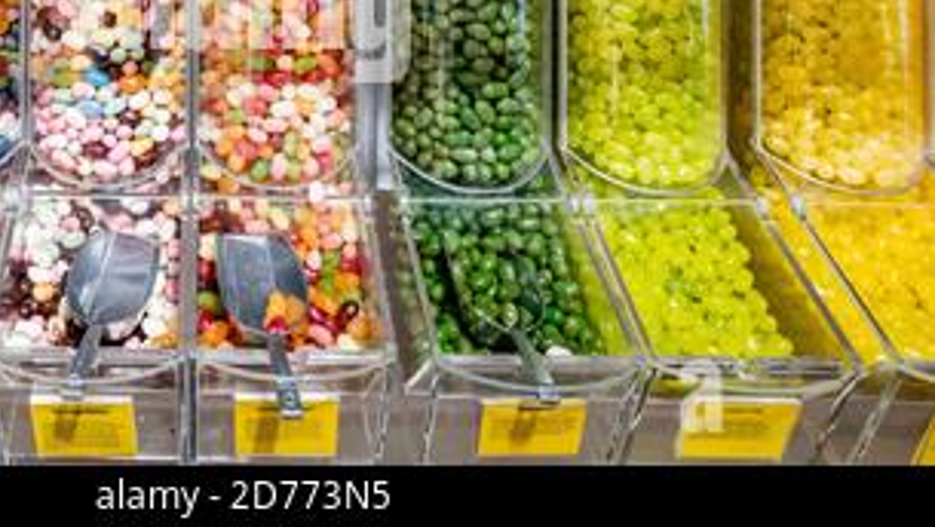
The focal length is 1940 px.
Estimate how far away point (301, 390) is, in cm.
128.0
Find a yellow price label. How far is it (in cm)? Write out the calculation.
Pixel: (737, 430)
Opposite edges: (682, 433), (795, 427)
Size in pixels = √((795 − 682)² + (433 − 427)²) = 113 px
Actual size ≈ 7.5 cm
Depth = focal length × actual size ÷ size in pixels = 1940 × 7.5 ÷ 113 = 128.8 cm
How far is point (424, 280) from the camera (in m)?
1.419
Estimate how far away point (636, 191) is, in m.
1.526
